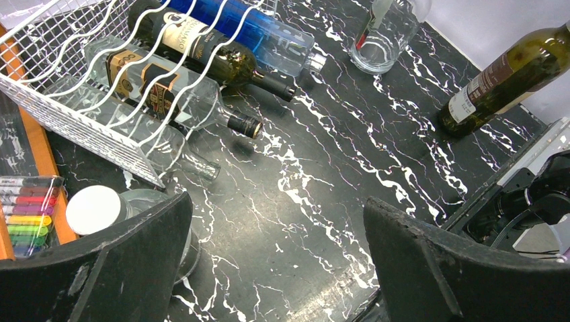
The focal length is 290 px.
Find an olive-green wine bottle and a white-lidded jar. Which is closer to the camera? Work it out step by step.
Olive-green wine bottle: at (504, 80), depth ≈ 42.4 cm
White-lidded jar: at (94, 209), depth ≈ 18.4 cm
Comparison: 18.4 < 42.4
Closer: white-lidded jar
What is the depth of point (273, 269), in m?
0.408
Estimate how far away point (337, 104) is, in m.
0.540
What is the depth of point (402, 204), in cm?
47.9
